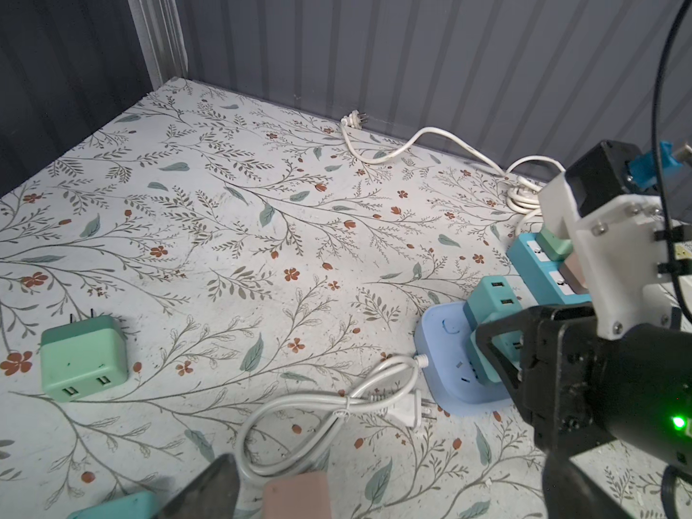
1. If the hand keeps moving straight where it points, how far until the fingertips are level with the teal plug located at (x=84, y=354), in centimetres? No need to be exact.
approximately 12 centimetres
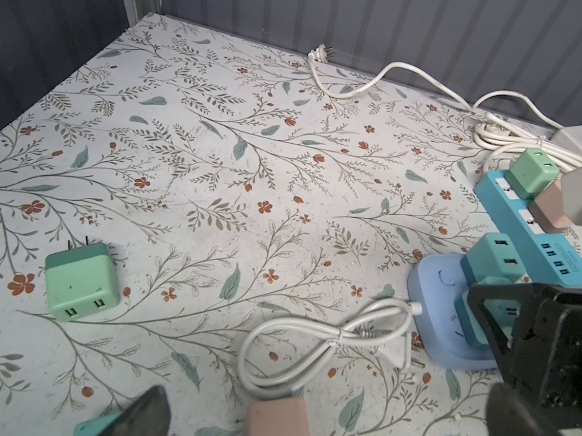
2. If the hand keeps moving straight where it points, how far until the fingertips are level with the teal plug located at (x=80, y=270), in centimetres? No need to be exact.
approximately 15 centimetres
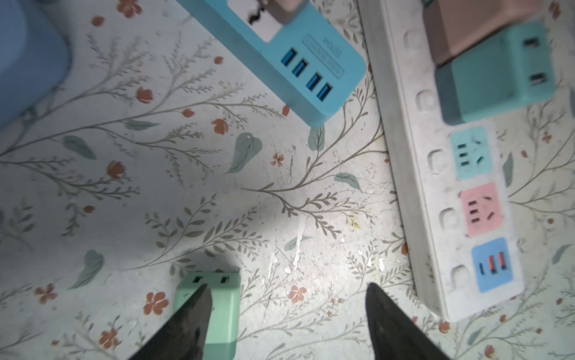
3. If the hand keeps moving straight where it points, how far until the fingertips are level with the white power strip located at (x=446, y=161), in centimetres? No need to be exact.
approximately 8 centimetres
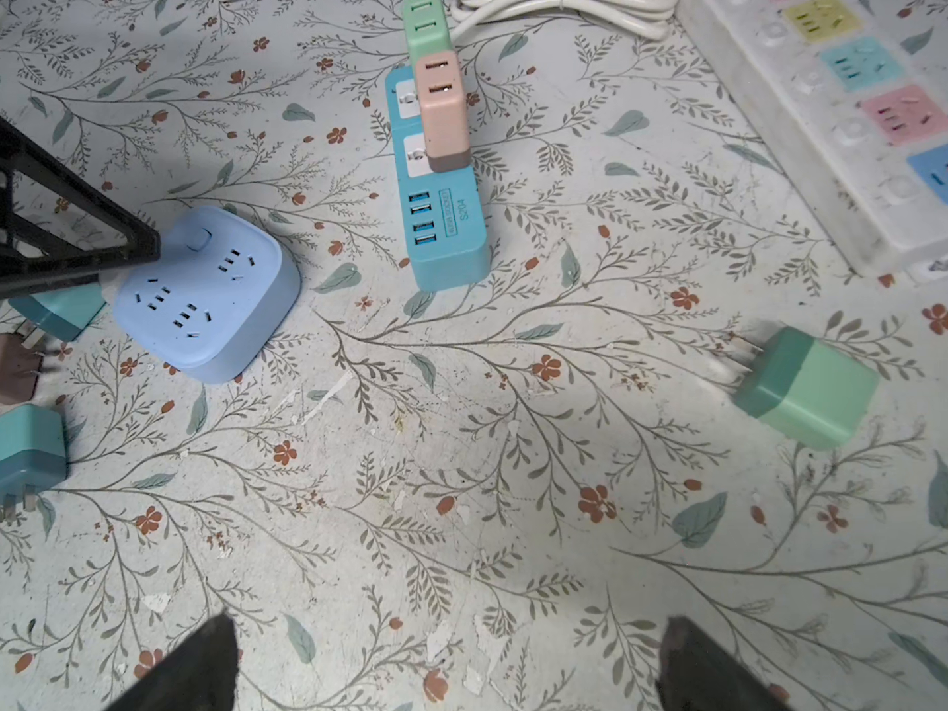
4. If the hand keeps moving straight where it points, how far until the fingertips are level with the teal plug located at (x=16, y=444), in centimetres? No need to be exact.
approximately 16 centimetres
